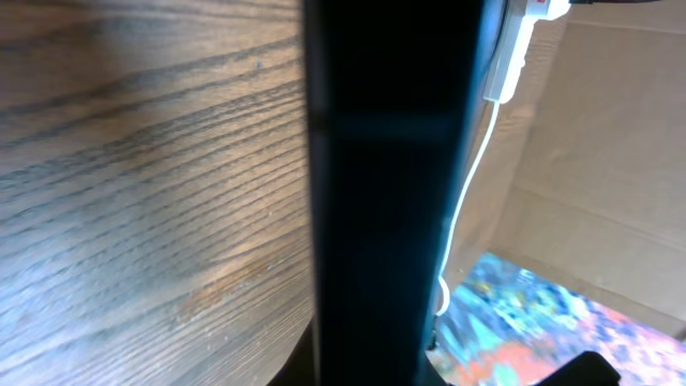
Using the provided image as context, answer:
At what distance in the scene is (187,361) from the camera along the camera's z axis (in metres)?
0.206

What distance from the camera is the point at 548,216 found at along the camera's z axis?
86.1 centimetres

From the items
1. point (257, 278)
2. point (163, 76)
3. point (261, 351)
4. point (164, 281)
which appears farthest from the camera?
point (261, 351)

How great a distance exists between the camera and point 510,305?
1.001 m

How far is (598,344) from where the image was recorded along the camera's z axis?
0.887 metres

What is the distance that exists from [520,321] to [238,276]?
1024 millimetres

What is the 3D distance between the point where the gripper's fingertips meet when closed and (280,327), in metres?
0.197

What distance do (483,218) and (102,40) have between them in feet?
2.513

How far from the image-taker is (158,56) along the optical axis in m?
0.133

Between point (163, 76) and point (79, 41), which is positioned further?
point (163, 76)

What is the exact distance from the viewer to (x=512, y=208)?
2.971 ft

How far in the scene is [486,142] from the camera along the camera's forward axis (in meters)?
0.535

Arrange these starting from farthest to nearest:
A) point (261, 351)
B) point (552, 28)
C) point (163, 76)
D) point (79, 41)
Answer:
point (552, 28), point (261, 351), point (163, 76), point (79, 41)

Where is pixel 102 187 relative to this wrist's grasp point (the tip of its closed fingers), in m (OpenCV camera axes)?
(-0.093, -0.036, 0.039)

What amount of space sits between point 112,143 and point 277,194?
0.098 metres

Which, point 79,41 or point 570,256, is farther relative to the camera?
point 570,256

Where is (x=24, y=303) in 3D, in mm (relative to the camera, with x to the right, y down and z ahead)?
(-119, 41, 128)

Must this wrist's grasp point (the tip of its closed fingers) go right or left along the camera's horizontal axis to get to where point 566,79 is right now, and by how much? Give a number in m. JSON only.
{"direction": "right", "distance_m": 0.485}

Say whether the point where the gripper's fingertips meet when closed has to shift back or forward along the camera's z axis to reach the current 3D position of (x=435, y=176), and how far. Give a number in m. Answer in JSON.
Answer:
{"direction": "back", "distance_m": 0.051}

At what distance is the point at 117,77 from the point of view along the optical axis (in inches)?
4.91

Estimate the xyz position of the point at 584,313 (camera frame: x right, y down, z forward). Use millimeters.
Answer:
(620, 308, 885)

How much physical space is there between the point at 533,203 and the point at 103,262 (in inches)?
36.56

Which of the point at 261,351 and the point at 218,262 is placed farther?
the point at 261,351

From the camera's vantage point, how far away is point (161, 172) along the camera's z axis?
151 millimetres

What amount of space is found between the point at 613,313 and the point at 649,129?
1.487ft

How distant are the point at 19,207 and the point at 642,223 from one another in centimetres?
99.2

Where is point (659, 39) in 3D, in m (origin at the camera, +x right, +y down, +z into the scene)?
(0.593, -0.291, 0.648)
